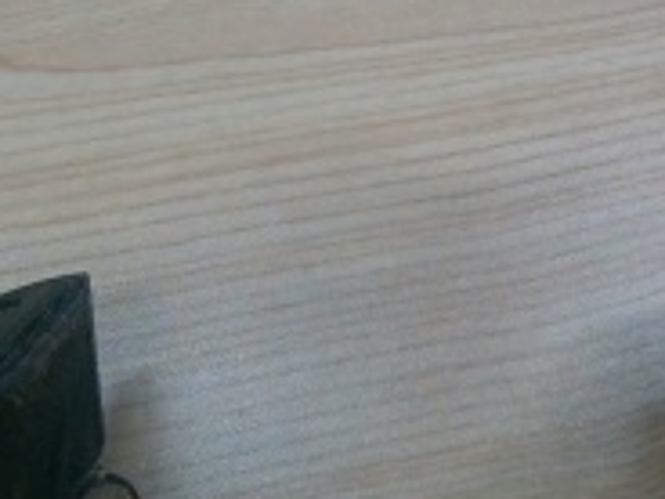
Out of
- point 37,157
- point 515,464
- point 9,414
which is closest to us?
point 9,414

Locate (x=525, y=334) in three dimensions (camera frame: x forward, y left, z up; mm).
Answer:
(115, -28, -13)

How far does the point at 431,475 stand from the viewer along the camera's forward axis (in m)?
0.10

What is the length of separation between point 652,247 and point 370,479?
0.188ft

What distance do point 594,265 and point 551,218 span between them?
0.01 meters

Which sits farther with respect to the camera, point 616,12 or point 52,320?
point 616,12

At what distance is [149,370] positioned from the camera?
11.1cm

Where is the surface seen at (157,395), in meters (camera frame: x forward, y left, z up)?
(0.109, 0.025, -0.021)

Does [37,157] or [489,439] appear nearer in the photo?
[489,439]

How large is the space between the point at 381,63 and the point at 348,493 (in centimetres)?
7.4

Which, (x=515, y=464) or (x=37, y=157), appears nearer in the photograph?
(x=515, y=464)

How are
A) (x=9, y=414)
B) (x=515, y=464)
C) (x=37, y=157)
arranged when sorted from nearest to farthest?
(x=9, y=414) < (x=515, y=464) < (x=37, y=157)

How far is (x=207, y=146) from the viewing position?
129mm

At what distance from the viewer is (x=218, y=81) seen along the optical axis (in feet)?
0.44

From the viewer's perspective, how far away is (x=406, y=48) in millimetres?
140

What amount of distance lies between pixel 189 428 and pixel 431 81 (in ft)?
0.23

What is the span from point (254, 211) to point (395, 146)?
2.6 cm

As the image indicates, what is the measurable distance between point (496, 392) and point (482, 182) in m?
0.04

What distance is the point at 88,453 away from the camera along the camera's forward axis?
0.321ft

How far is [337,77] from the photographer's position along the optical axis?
5.37 inches

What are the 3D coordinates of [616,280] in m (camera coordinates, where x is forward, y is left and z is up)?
(0.119, -0.043, -0.005)

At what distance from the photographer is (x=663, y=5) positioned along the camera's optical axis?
0.15 metres

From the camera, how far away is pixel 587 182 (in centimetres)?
12.7
